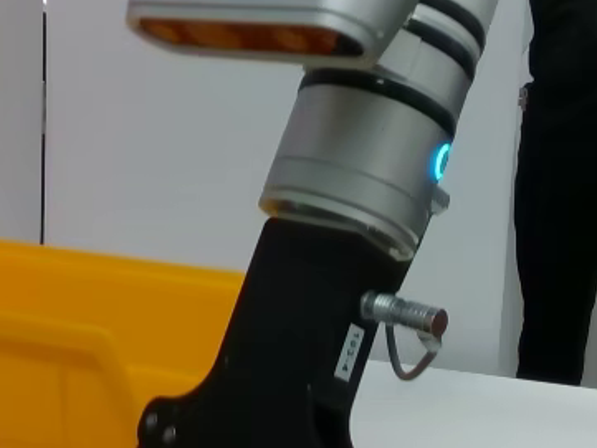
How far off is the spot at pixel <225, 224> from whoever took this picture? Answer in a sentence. I'd say 85.6 cm.
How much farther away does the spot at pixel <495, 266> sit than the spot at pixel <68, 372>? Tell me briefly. Looks like 38.4 cm.
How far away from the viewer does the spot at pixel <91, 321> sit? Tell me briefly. About 57.2 cm from the camera.
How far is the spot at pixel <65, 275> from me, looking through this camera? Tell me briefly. About 57.7 cm from the camera.
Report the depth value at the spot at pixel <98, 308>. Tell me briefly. Looks like 57.0 cm.
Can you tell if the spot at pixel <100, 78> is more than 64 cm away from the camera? Yes.
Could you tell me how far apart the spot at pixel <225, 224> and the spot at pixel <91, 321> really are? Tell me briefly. Estimated: 29.4 cm.
